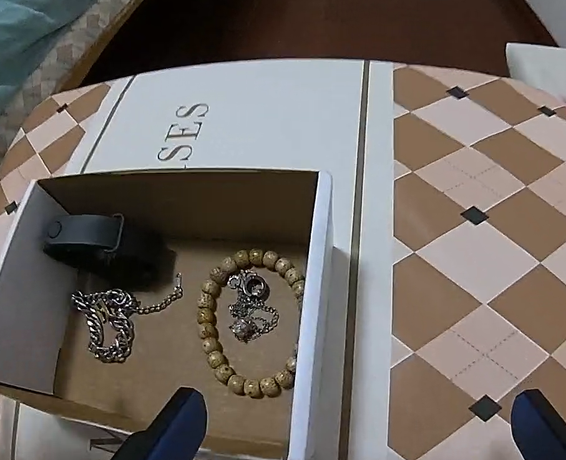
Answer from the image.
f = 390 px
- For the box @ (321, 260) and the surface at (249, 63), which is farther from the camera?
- the surface at (249, 63)
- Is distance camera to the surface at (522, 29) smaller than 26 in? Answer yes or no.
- no
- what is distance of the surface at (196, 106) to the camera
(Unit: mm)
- about 310 mm
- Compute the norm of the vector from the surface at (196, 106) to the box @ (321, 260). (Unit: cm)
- about 22.0 cm
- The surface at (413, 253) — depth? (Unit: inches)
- about 8.6 in
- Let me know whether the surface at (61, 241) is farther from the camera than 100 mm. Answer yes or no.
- yes
